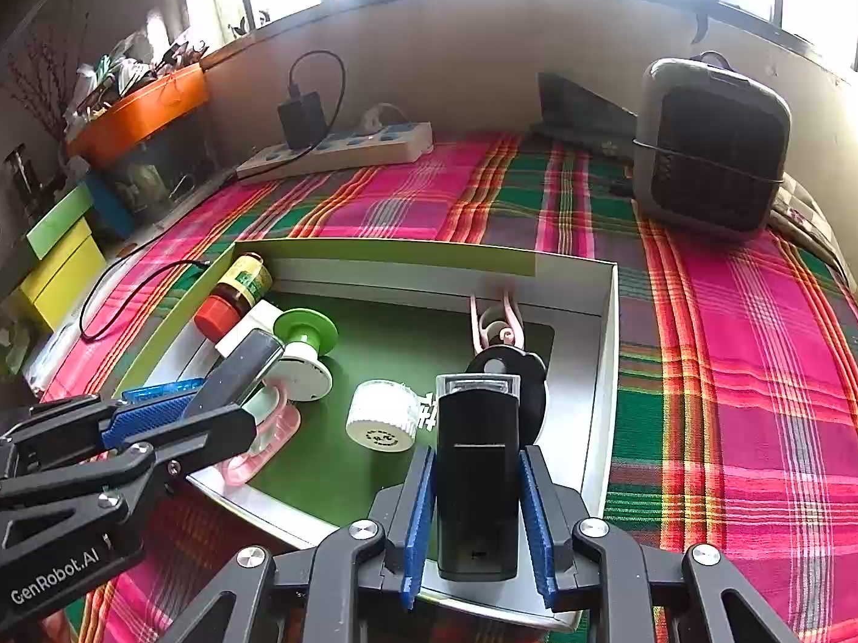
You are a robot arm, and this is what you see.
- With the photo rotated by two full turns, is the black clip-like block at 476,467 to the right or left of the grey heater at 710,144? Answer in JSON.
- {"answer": "left"}
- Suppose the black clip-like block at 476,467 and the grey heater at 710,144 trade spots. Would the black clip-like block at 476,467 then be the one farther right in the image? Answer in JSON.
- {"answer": "yes"}
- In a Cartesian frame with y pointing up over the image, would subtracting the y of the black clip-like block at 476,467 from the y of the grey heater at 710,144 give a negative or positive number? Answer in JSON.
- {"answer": "positive"}
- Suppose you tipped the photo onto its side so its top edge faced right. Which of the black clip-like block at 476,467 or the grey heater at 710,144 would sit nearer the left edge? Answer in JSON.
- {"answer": "the black clip-like block"}
